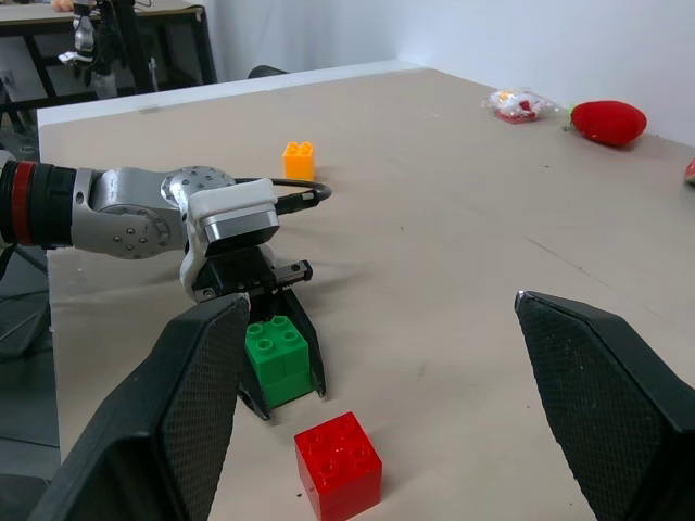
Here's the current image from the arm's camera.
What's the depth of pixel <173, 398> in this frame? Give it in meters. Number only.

0.061

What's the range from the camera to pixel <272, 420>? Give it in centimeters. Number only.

23.8

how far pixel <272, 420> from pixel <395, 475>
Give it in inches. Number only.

2.9

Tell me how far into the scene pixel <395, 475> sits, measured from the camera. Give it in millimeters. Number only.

211

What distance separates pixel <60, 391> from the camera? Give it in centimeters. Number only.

25.8

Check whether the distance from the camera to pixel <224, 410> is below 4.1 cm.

No

